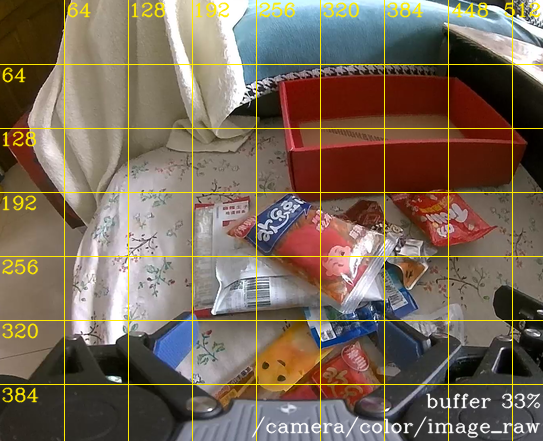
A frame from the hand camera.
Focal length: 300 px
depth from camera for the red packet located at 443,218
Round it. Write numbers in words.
twenty-six centimetres
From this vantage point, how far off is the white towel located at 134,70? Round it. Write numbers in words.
thirty-three centimetres
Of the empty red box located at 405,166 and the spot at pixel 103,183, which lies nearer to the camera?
the empty red box located at 405,166
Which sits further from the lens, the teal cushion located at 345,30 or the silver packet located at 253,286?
the teal cushion
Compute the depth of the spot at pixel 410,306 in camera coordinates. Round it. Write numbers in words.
twenty-two centimetres
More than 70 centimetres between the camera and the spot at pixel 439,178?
nope
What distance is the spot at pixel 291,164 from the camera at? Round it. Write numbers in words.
twenty-eight centimetres
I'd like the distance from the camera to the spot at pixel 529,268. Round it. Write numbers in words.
twenty-three centimetres
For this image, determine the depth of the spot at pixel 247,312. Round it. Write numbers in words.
twenty-five centimetres
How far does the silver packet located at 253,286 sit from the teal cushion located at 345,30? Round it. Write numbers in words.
thirty-seven centimetres
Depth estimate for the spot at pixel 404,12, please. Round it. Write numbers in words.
thirty-six centimetres
